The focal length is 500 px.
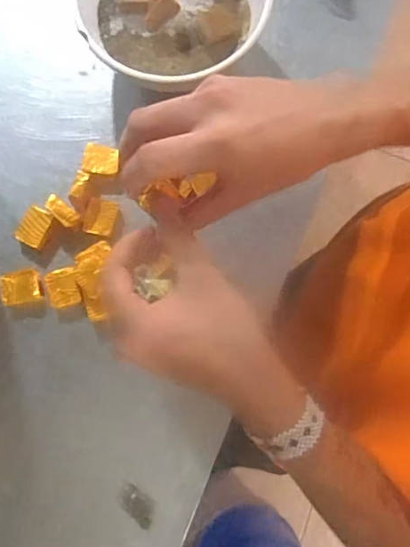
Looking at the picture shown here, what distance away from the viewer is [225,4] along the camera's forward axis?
41.7cm

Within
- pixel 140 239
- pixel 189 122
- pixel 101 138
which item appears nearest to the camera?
pixel 189 122

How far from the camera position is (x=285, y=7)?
1.467 feet

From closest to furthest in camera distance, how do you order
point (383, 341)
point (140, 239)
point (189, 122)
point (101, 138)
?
1. point (189, 122)
2. point (140, 239)
3. point (383, 341)
4. point (101, 138)

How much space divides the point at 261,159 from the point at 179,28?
198 millimetres

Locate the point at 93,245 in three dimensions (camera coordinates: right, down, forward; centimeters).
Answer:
(-9.0, -2.4, 40.4)

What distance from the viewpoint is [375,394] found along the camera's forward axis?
14.69 inches

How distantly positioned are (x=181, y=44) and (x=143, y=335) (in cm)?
25.4

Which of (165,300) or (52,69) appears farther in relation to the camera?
(52,69)

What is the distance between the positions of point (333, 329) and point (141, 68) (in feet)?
0.920

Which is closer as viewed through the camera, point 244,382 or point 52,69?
point 244,382

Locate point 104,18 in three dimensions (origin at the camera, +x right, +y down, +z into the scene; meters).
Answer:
(-0.084, -0.213, 0.410)

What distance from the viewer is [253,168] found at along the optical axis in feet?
0.910

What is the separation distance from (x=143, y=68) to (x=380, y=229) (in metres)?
0.247

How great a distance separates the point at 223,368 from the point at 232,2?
312 mm

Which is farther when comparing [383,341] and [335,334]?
[335,334]

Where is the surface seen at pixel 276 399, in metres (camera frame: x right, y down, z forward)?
(0.041, 0.072, 0.292)

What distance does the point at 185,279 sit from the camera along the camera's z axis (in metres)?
0.291

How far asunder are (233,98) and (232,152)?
1.14 inches

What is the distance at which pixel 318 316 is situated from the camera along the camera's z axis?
494mm

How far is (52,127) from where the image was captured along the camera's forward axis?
43.9 cm

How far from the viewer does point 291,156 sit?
28.6 centimetres

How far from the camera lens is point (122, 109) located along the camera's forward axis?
43.1 centimetres
